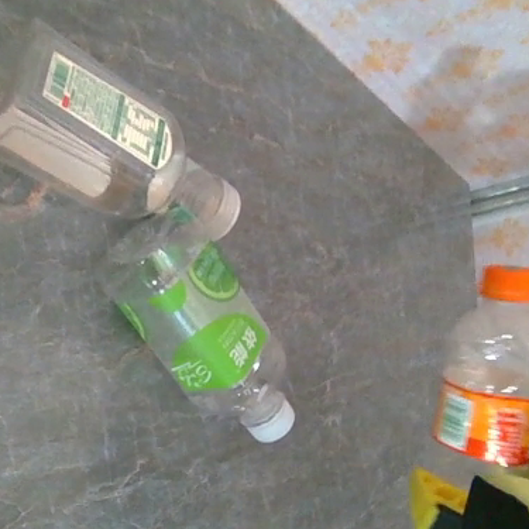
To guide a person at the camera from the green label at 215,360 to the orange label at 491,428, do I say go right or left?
right
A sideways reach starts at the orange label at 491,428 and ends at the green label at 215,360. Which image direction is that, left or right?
left
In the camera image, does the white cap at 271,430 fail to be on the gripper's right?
no
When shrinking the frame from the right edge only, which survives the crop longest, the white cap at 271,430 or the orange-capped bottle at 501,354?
the white cap
